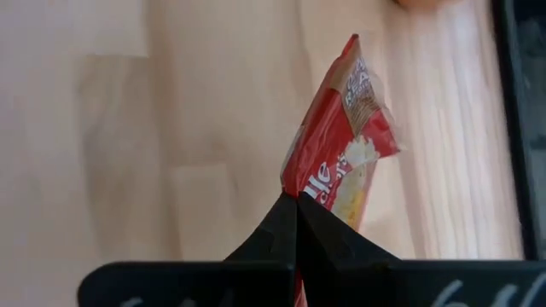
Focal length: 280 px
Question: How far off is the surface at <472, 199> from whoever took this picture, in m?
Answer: The surface at <472, 199> sits about 0.388 m away.

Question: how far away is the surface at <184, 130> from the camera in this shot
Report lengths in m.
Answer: 0.204 m.

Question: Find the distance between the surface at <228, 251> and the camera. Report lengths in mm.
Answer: About 215 mm from the camera.

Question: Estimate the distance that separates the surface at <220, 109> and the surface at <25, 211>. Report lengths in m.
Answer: Roughly 0.137 m.

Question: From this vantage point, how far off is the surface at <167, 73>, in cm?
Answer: 20.1 cm.

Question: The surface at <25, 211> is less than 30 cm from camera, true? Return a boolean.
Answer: True

